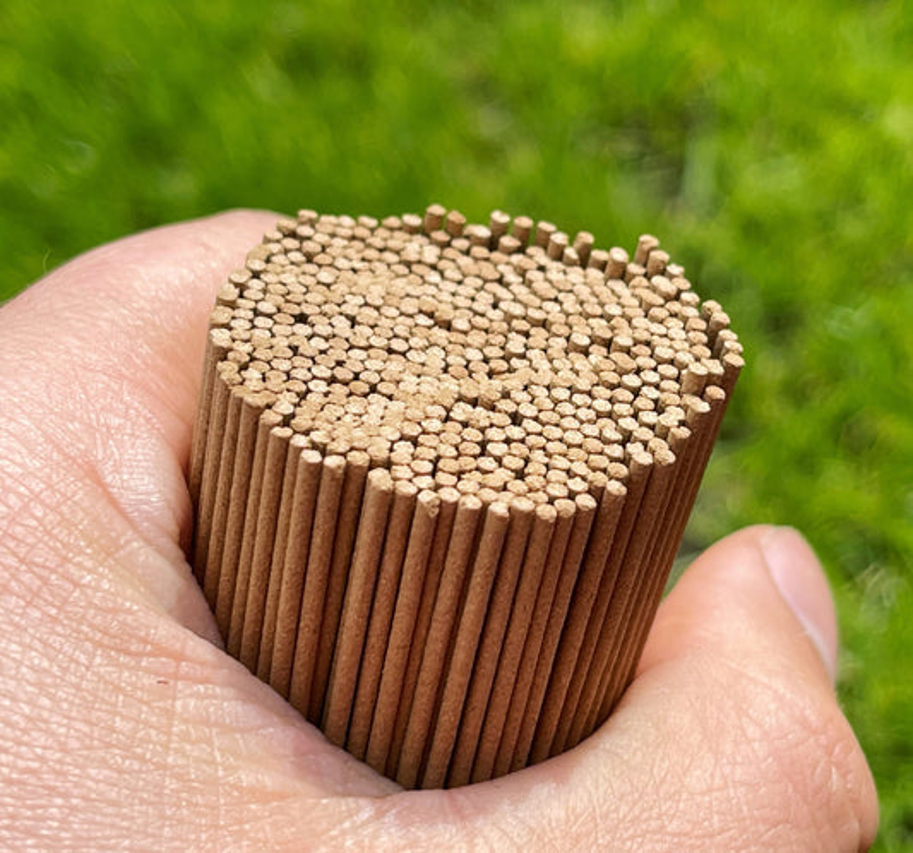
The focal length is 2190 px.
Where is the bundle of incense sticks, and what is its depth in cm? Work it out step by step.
Position in the image: (447, 478)
Edge pixels: (381, 771), (519, 216)
Apparent size = √((519 - 381)² + (771 - 216)²) = 572 px
True size ≈ 4.7 cm
Distance from the camera = focal length · true size / apparent size = 2190 · 4.7 / 572 = 18.0 cm
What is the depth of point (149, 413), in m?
0.190
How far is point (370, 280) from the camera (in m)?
0.190
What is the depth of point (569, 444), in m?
0.176
